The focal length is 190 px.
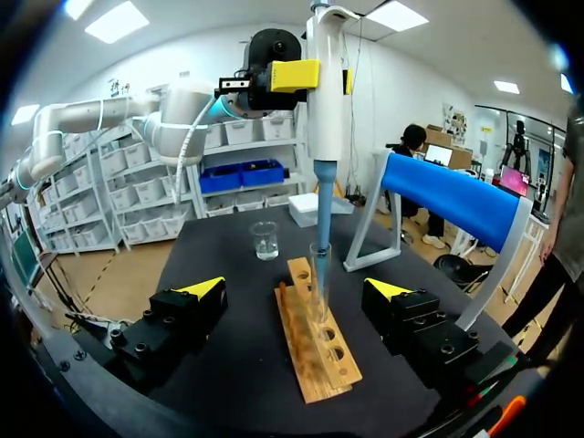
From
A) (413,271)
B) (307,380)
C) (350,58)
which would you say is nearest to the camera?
(307,380)

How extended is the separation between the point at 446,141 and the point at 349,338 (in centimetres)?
401.2

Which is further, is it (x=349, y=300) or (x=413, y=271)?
(x=413, y=271)

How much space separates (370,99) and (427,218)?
1.886 meters

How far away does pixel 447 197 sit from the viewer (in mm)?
207

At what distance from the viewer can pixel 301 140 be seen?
1.889 m

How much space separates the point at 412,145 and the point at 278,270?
1.571 metres

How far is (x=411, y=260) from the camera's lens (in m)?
0.429

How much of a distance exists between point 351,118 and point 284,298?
8.785ft

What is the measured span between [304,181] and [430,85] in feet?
10.912

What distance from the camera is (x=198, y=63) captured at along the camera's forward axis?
1579 millimetres

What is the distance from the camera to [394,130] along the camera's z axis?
2.642 m

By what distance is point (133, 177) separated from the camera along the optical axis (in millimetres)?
1829

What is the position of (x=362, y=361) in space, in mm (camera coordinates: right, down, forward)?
(105, 233, 225)

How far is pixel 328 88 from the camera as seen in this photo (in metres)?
0.110

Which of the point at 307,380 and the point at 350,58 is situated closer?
the point at 307,380

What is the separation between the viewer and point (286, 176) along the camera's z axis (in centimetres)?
204.6

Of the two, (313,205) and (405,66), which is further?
(405,66)

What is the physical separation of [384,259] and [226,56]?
102.17 inches

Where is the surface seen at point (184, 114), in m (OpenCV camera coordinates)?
(-0.189, -0.170, 0.256)

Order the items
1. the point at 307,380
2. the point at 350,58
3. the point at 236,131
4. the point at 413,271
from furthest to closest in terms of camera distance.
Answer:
the point at 350,58 → the point at 236,131 → the point at 413,271 → the point at 307,380

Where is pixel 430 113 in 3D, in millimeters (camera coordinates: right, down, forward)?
(2578, -1933, 2662)

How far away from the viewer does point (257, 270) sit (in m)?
0.449
